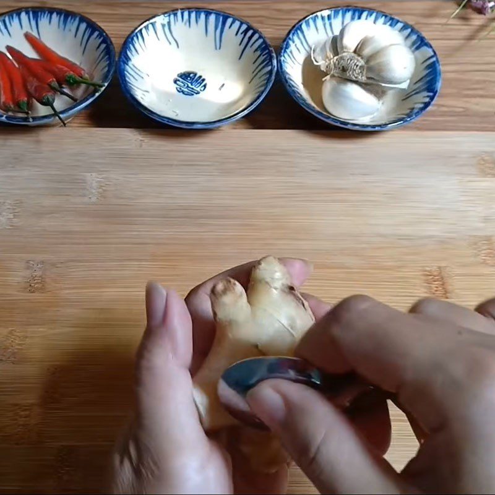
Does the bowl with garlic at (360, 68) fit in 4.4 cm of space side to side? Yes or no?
No
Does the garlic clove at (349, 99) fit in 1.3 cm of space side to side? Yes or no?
No
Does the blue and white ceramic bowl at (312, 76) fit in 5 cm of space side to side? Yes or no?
No
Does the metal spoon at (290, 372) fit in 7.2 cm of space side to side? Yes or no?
Yes
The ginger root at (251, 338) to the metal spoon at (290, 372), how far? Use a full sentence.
The distance separating the ginger root at (251, 338) and the metal spoon at (290, 372) is roughly 3.1 cm.
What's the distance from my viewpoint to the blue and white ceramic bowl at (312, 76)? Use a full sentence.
The z-distance from the camera to the blue and white ceramic bowl at (312, 76) is 65.2 cm.
